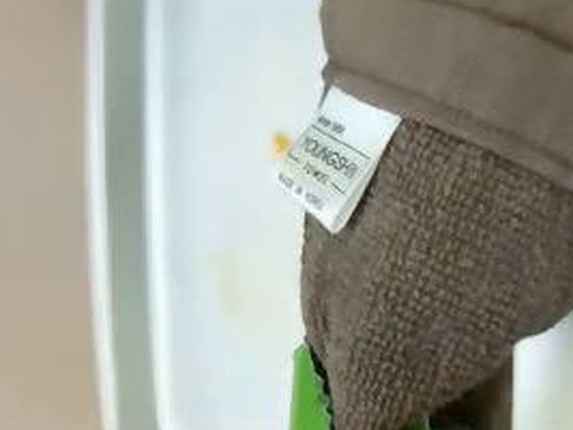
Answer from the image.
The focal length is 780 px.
Operator: Distance, the surface at (342, 302) to the surface at (378, 117)?
Robot: In the real scene, the surface at (342, 302) and the surface at (378, 117) are separated by 3 cm, point to point.
Operator: Distance from the white label at (338, 155) to the surface at (123, 153)?
Robot: As the crow flies, the surface at (123, 153) to the white label at (338, 155) is 28 cm.
Operator: Need depth of the white label at (338, 155) from the camera.
Robot: In this image, the depth of the white label at (338, 155) is roughly 12 cm.
Operator: Range to the surface at (196, 33)?
Robot: The surface at (196, 33) appears at a camera distance of 36 cm.
